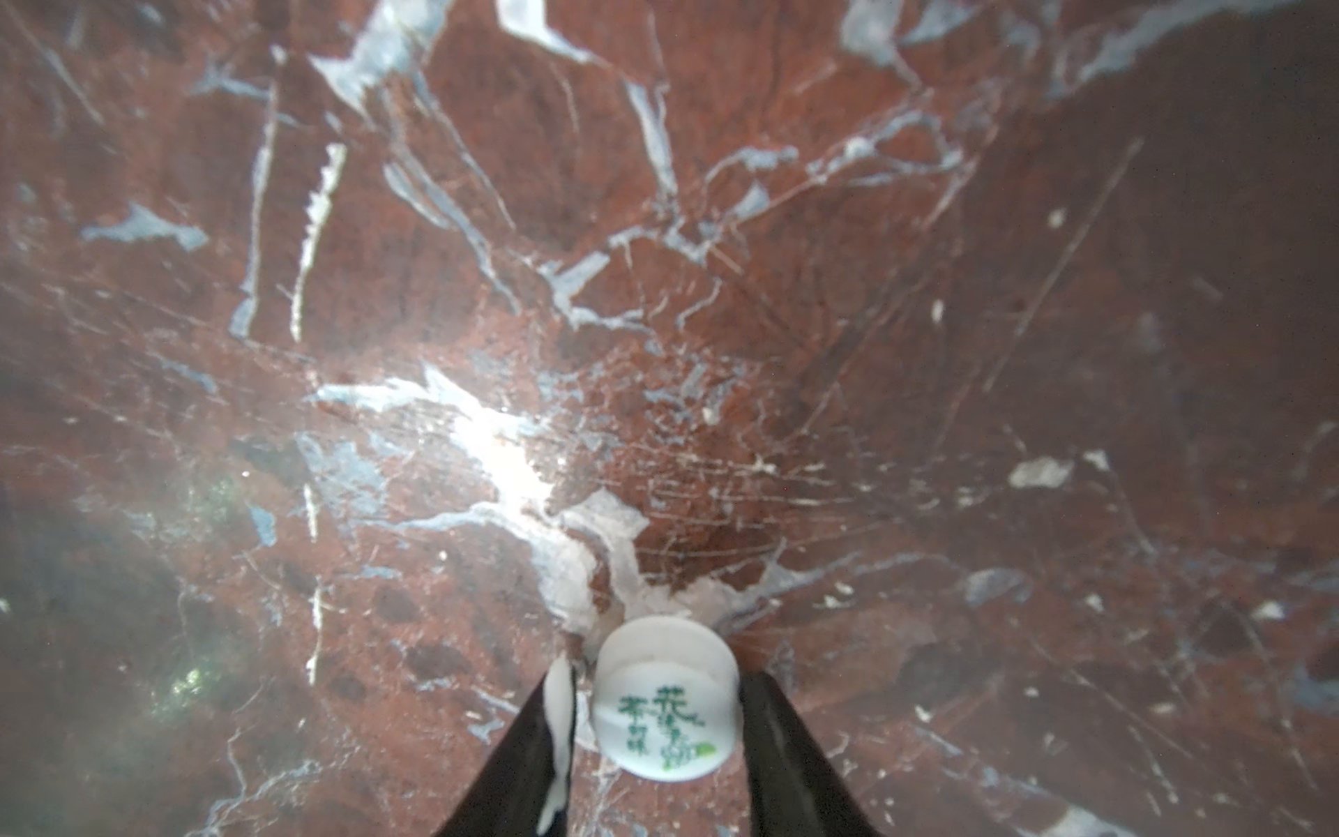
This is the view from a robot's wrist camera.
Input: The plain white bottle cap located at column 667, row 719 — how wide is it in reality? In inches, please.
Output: Just about 1.1 in.
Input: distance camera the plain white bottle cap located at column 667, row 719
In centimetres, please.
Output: Estimated at 8.8 cm.
